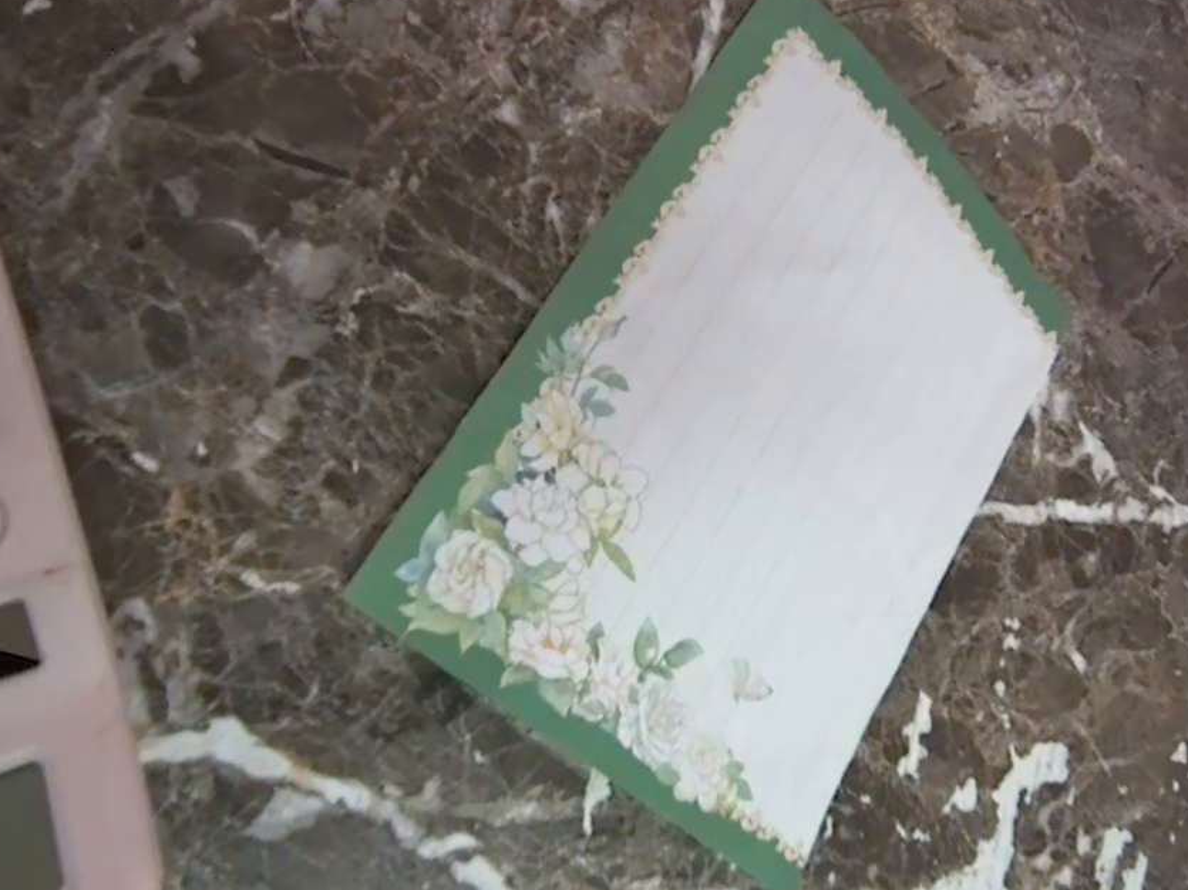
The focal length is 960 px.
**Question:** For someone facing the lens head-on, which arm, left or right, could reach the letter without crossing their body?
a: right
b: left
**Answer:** b

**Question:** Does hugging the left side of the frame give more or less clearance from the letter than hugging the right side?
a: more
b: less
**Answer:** a

